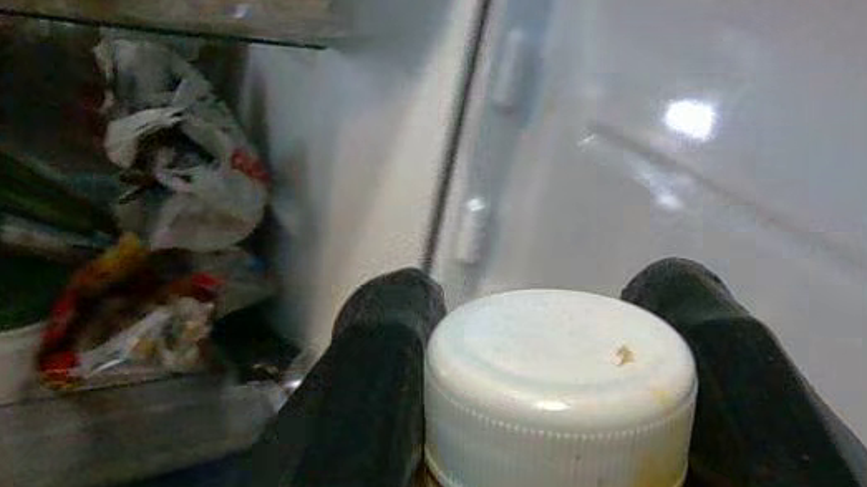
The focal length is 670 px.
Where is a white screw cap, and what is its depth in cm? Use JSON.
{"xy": [562, 391], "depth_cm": 6.1}
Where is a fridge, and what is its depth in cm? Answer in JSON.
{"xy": [544, 9], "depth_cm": 31.4}
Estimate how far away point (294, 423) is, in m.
0.06
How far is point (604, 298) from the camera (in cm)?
7.7
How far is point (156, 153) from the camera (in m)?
0.48
